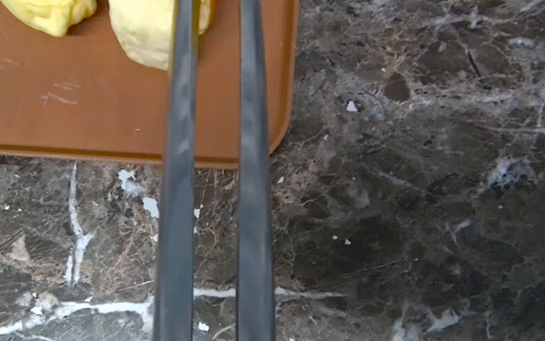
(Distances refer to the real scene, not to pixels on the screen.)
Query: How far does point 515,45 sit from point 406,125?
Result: 8.2 cm.
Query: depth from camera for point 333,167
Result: 24.6 cm.
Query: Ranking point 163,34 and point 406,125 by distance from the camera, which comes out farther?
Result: Point 406,125.
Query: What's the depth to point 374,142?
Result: 25.3 cm.
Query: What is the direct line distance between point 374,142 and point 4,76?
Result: 23.7 cm.
